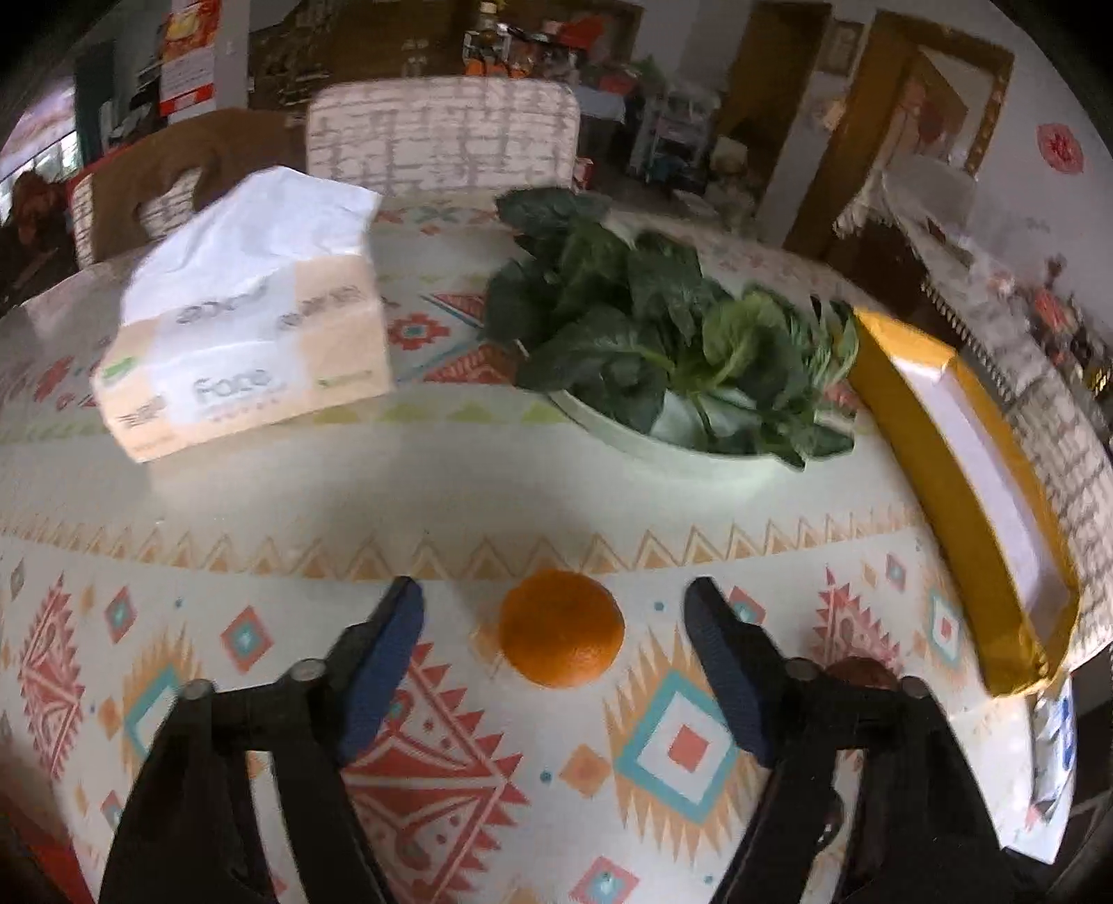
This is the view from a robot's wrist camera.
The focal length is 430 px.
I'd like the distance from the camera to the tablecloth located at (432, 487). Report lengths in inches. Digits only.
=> 6.2
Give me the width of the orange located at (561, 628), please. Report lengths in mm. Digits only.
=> 34
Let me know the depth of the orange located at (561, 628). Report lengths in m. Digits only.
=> 0.104
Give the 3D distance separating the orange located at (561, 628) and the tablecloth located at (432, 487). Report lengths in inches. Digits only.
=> 3.1
